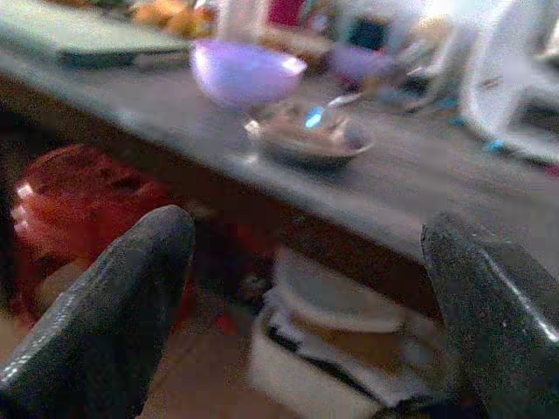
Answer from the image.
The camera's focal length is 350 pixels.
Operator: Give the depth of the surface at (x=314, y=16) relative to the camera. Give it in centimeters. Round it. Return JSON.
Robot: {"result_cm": 77}
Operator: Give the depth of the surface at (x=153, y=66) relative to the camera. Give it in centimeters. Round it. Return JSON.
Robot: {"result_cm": 47}
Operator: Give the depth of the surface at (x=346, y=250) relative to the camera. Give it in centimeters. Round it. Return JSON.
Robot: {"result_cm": 28}
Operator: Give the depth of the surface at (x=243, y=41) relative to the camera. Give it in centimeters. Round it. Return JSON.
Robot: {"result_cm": 59}
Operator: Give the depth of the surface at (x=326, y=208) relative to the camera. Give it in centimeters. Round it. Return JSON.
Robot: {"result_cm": 27}
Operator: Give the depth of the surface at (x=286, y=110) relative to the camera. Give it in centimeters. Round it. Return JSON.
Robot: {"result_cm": 38}
